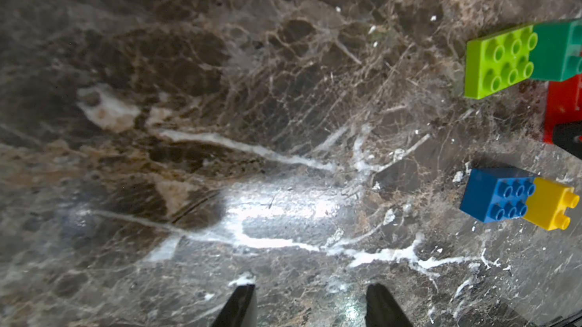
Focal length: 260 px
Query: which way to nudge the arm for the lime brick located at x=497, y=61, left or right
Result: Right, no doubt.
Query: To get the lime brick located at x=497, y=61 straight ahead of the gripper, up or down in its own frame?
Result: It's up.
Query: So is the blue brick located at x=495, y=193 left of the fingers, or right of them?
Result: Right, that's it.
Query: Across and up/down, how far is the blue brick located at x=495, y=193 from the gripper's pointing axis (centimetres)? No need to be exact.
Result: You'd move 13 cm right and 2 cm down.
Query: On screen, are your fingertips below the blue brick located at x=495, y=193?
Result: Yes.
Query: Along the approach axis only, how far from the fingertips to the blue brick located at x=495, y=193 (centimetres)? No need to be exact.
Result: The blue brick located at x=495, y=193: 9 cm.
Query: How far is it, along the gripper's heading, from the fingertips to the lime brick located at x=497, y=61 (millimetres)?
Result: That'd be 97 mm.
